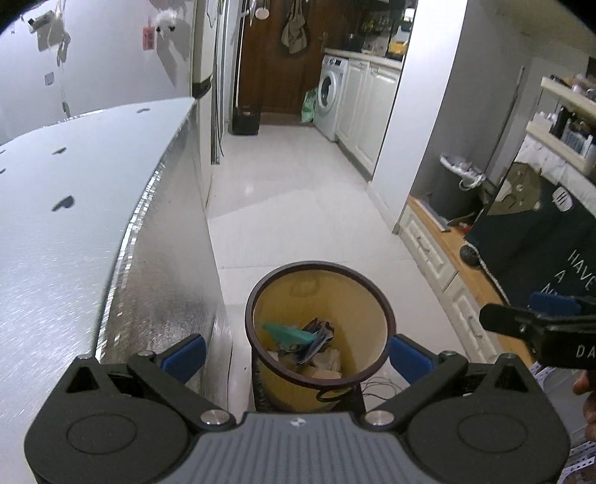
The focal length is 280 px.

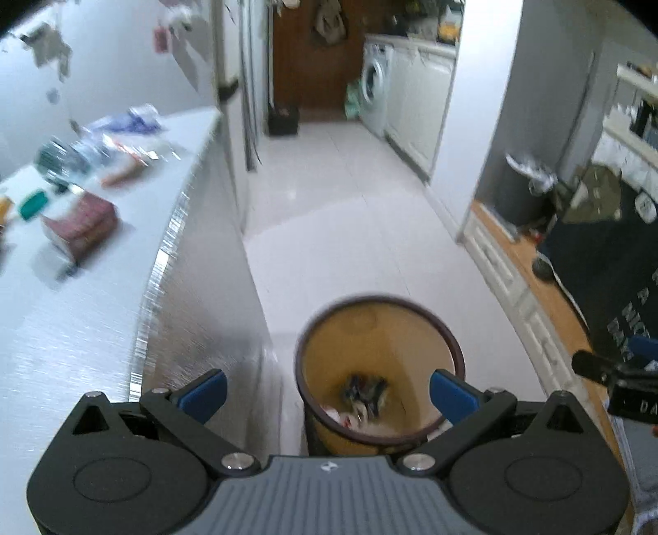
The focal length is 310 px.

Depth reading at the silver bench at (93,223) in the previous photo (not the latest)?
The silver bench at (93,223) in the previous photo (not the latest) appears at a camera distance of 0.17 metres.
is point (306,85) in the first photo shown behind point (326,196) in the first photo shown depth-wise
yes
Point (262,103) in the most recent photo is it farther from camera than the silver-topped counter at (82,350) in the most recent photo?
yes
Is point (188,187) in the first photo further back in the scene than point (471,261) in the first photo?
no
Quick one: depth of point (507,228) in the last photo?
Point (507,228) in the last photo has a depth from the camera of 1.11 metres.
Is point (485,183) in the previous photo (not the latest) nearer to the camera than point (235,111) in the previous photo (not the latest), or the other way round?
When point (235,111) in the previous photo (not the latest) and point (485,183) in the previous photo (not the latest) are compared by distance to the camera, the closer is point (485,183) in the previous photo (not the latest).
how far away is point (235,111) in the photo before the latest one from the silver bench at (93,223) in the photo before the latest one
The distance from the silver bench at (93,223) in the photo before the latest one to point (235,111) in the photo before the latest one is 2.50 metres.
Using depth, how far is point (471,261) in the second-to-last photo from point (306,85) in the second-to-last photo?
The distance separating point (471,261) in the second-to-last photo and point (306,85) in the second-to-last photo is roughly 2.67 metres.
